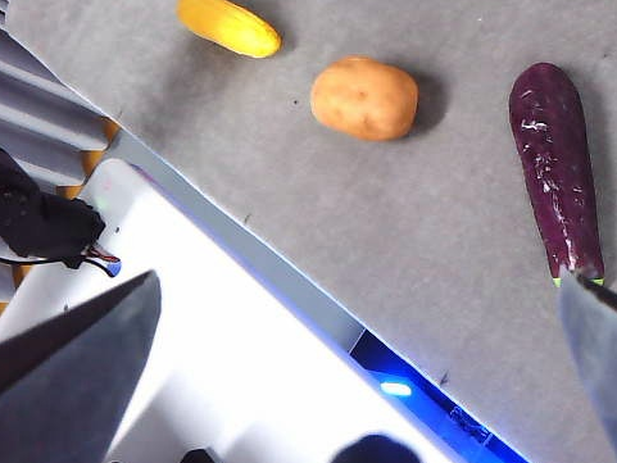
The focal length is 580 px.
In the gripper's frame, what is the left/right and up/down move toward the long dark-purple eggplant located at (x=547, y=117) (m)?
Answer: right 0.116, down 0.029
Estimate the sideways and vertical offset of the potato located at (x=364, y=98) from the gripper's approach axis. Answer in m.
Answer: left 0.001, down 0.029
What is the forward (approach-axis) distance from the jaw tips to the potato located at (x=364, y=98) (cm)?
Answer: 29.8
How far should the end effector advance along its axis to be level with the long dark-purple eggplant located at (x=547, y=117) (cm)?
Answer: 24.4
